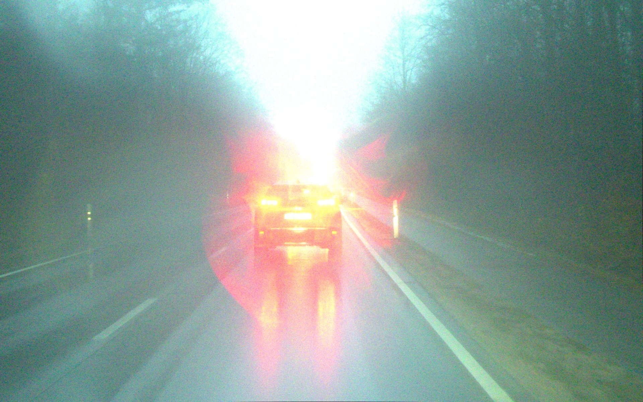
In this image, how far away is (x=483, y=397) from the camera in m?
8.70

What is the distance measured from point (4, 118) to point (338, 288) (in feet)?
81.2

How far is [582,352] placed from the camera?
36.0 feet

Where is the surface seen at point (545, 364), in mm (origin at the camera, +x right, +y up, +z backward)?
(1956, -1438, -9935)

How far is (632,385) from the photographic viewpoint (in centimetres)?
934

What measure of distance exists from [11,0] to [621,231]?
2405cm

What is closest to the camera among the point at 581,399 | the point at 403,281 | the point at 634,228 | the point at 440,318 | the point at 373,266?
the point at 581,399

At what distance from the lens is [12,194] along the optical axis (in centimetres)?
4265

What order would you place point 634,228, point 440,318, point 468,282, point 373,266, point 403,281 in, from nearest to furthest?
point 440,318
point 403,281
point 468,282
point 373,266
point 634,228

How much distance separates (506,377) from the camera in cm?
857

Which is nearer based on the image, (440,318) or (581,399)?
(581,399)

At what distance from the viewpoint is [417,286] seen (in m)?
16.6

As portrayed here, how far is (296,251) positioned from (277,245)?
1.26 ft

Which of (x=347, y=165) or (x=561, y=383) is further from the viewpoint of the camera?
(x=347, y=165)

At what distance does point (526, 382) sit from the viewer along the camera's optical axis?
9.15m

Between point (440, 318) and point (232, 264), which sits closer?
point (440, 318)

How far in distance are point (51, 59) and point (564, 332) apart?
133 ft

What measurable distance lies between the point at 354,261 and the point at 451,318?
9.50m

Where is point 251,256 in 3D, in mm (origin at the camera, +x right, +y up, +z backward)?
(-1281, -1099, -21514)

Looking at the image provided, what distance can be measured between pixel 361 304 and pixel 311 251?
1353 millimetres

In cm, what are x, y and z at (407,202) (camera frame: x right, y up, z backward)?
(249, -17, -3230)

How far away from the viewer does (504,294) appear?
54.1 feet

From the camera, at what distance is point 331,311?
21639 millimetres
